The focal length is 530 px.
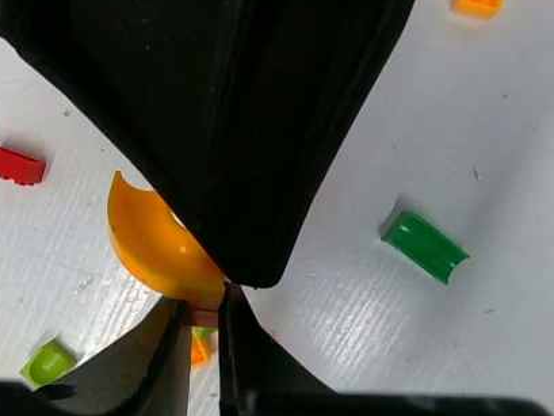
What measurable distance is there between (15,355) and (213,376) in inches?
7.65

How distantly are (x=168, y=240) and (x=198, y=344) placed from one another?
0.130 ft

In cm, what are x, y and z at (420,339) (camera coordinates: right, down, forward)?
(6.2, 5.7, 23.5)

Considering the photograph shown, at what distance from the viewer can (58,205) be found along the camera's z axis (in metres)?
0.232

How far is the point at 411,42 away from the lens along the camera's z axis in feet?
0.756

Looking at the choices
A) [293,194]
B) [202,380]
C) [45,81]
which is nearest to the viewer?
[202,380]

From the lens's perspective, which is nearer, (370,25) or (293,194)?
(370,25)

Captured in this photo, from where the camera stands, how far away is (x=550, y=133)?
0.232m

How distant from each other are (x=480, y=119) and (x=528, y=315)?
0.282 ft

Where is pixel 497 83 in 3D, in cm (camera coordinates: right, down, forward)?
(9.2, -5.2, 23.1)

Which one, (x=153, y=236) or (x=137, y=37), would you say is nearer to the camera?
(x=137, y=37)

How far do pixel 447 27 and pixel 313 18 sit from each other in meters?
0.157

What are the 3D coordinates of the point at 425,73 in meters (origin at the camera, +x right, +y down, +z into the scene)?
(0.062, -0.056, 0.231)

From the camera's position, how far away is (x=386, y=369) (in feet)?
0.772

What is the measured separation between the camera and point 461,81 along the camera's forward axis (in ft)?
0.758

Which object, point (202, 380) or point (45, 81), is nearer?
point (202, 380)

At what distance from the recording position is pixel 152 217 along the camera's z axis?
0.131 meters

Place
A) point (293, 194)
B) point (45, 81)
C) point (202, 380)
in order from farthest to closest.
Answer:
point (45, 81) > point (293, 194) > point (202, 380)

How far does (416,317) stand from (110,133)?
172mm

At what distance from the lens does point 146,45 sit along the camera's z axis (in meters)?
0.097

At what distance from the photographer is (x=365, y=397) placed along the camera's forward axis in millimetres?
34

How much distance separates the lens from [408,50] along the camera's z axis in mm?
230

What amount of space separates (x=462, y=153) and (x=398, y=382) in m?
0.103
